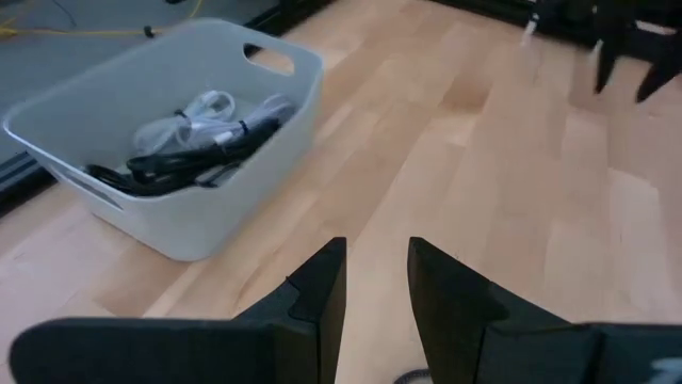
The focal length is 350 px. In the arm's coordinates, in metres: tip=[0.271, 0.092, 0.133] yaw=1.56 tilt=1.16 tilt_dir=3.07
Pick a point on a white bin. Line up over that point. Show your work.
White bin: pixel (250, 160)
Where the gripper would land: below the picture
Gap right in the picture ≈ -0.069 m
Gap up in the picture ≈ 0.133 m
Picture right, in the arm's axes = (cos(yaw), sin(yaw)) = (cos(1.56), sin(1.56)) = (0.011, 1.000)
Picture up, in the arm's axes = (-sin(yaw), cos(yaw)) = (-1.000, 0.011)
Move = gap right · picture right + gap up · picture up = -0.069 · (0.011, 1.000) + 0.133 · (-1.000, 0.011) = (-0.134, -0.068) m
Goal = tip + move = (0.271, 0.092) + (-0.134, -0.068) = (0.137, 0.024) m
Distance to move = √((-0.134)² + (-0.068)²) = 0.150 m
Lined up already (within 0.02 m)? 0.150 ≥ 0.02, so no
